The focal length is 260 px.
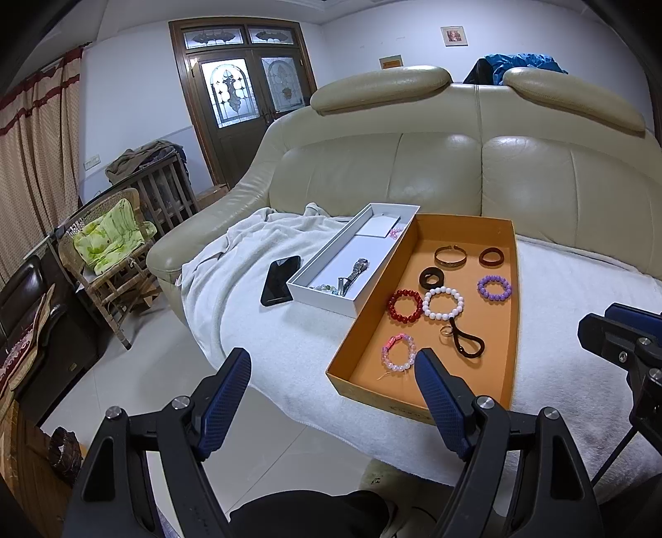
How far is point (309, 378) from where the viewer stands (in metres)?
0.347

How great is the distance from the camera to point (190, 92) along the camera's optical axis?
74.08 inches

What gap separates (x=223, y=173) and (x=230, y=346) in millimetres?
2779

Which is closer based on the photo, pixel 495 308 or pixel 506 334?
pixel 506 334

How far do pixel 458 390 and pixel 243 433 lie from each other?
850 mm

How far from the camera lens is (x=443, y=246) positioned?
1.474 feet

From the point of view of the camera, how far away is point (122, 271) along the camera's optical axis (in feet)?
3.709

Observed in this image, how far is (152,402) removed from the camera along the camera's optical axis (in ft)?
2.669

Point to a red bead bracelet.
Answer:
(404, 305)

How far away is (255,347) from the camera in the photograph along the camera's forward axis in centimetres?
41.7

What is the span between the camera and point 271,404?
0.791 metres

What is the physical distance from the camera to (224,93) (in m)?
2.239

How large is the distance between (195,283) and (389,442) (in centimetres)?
56.7

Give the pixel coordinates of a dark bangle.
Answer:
(491, 257)

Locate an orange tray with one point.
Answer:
(513,289)

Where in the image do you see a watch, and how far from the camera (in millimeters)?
(355, 271), 466 millimeters

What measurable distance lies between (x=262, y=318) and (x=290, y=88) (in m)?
3.995

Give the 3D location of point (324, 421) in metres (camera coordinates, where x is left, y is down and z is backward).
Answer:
(0.009, 0.198, -0.326)

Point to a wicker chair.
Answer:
[108,257]

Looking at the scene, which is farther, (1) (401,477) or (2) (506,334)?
(1) (401,477)

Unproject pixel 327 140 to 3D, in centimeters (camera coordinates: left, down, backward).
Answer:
(0.9, -50.4, -79.7)

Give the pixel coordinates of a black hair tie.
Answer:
(430, 277)
